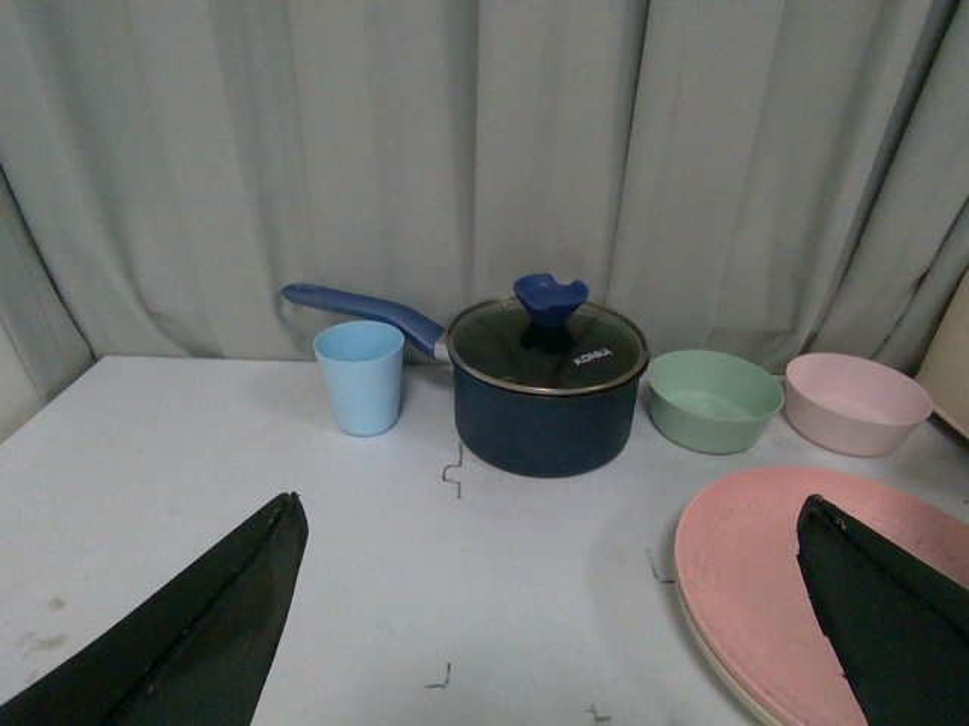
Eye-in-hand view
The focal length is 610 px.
### Which direction, up or down in its own view, must the hand go to point right at the pink plate near (754, 657)?
1: up
2: down
2

### how far left-right is the blue cup relative to the hand
1: left: 0.11 metres
2: right: 0.11 metres
1

### Tool tip moves 0.19 metres along its heading. Still short of the pink plate near (754, 657) afterwards?
1: No
2: Yes
1

### What's the lateral misalignment of the pink plate near (754, 657) relative to the jaws?
1: left: 0.15 metres
2: right: 0.15 metres
2

### Distance from the jaw tips to the blue cup along the approach axis?
1: 0.63 metres
2: 0.36 metres
2

